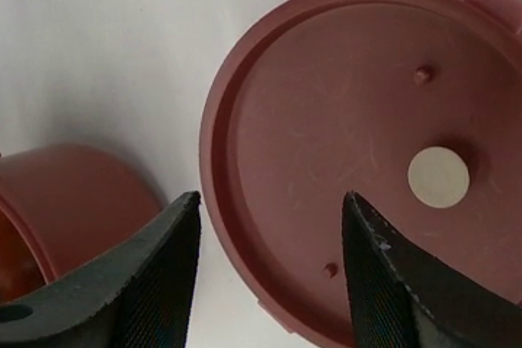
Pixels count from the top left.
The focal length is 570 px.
(1) By how much, and which way, is the maroon lid located at (367, 79) off to the side of the gripper, in cm?
Solution: Approximately 3 cm to the right.
(2) What's the depth to the maroon lid located at (367, 79), in cm?
Solution: 21 cm from the camera.
